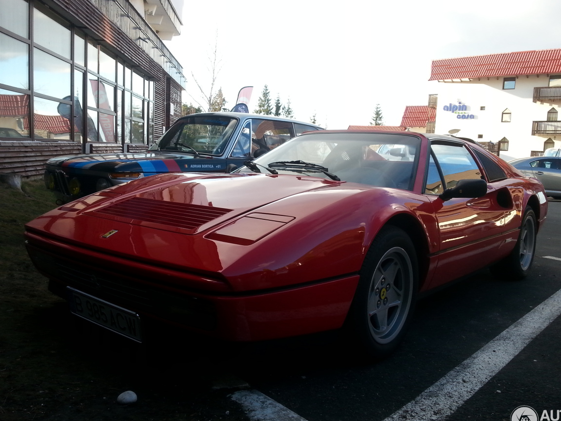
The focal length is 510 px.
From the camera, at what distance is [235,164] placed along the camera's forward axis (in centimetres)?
583

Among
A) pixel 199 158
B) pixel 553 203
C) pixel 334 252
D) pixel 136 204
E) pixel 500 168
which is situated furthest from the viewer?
pixel 553 203

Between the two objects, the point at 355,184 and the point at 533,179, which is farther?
the point at 533,179

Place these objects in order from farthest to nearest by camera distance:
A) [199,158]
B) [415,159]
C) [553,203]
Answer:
1. [553,203]
2. [199,158]
3. [415,159]

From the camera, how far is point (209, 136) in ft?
19.8

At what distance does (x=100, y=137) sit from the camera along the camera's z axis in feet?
42.0

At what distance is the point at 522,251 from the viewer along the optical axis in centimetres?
467

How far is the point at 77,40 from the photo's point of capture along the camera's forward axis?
11010 mm

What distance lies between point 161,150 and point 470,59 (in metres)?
43.2

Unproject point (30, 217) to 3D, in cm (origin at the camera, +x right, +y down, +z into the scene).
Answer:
(-305, 8, 612)

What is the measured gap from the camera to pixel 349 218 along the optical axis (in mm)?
2394

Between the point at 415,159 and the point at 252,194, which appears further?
the point at 415,159

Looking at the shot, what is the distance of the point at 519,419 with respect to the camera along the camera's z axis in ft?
7.08

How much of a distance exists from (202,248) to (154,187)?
107 centimetres

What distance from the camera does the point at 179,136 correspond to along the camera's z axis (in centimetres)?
628

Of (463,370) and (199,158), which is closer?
(463,370)

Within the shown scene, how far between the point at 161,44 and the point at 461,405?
18.4 meters

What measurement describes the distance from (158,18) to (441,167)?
21.9 metres

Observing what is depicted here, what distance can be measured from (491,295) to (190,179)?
2593 millimetres

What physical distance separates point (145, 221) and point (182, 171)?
2.86m

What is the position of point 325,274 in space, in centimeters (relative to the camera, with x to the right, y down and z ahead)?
(20, 28, 221)

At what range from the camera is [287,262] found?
6.85 ft

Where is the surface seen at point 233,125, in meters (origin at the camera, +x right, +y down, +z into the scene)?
(-0.57, -1.03, 6.06)
